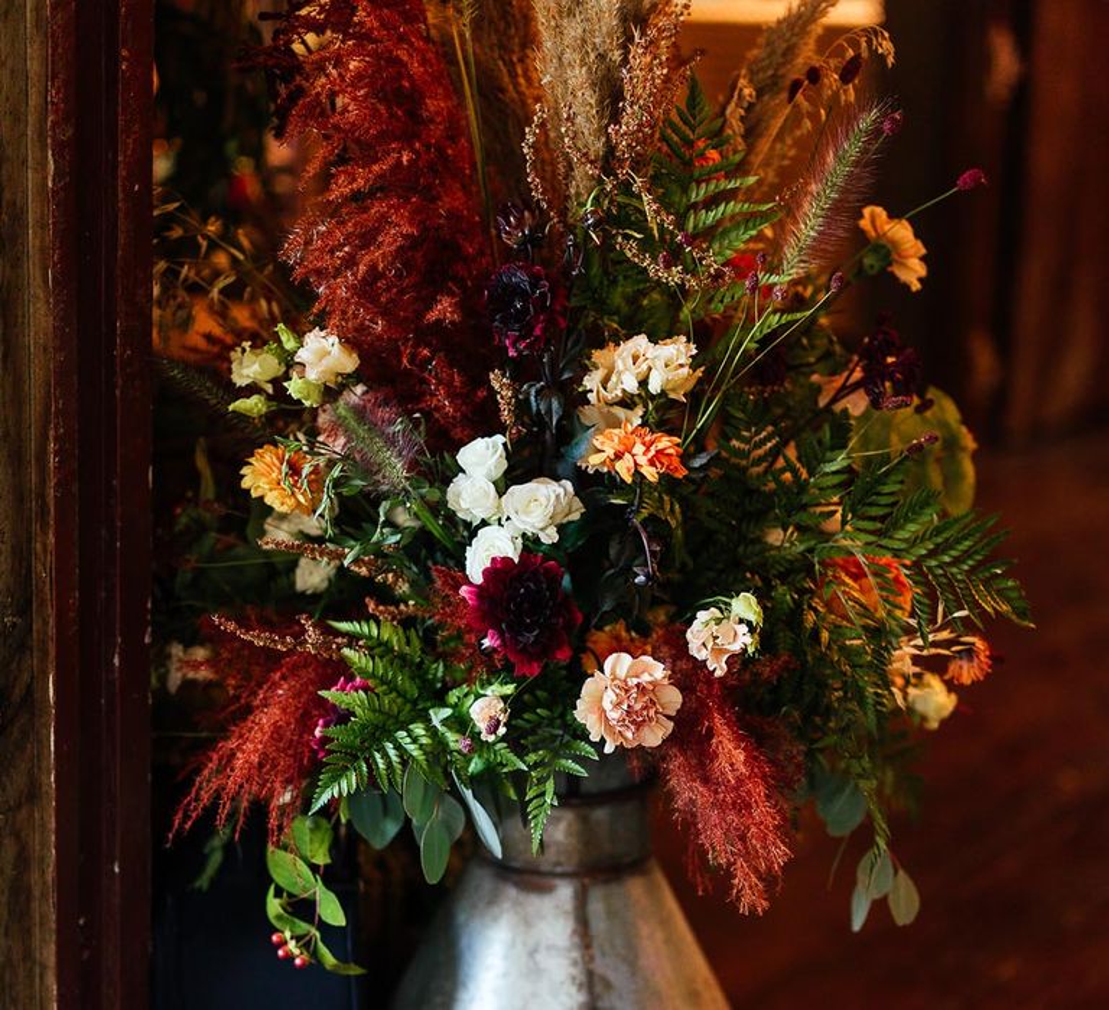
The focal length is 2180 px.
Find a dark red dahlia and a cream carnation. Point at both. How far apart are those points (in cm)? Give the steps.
Dark red dahlia: at (523, 612), depth ~ 142.4 cm
Cream carnation: at (628, 703), depth ~ 142.7 cm
Gap across the image ~ 9.1 cm
Depth gap = 142.7 - 142.4 = 0.3 cm
Total distance = sqrt(gap across the image**2 + depth gap**2) = sqrt(9.1**2 + 0.3**2) = 9.1 cm
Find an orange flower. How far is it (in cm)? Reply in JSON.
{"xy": [637, 453], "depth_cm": 142.1}
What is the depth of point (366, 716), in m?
1.472
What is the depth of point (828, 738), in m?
1.552
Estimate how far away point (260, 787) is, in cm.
152.0
